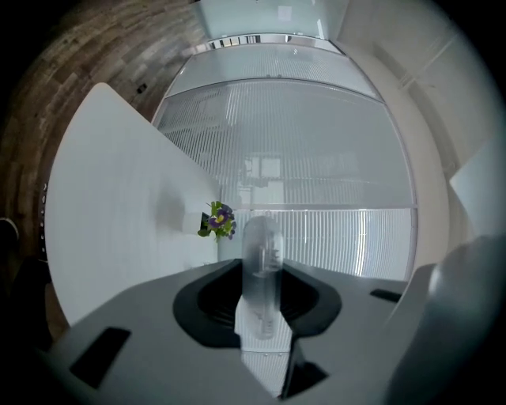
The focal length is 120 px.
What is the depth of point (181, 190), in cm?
33.3
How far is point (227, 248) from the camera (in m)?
0.618
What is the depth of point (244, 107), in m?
0.690
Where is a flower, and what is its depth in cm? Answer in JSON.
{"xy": [220, 222], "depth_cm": 32.2}
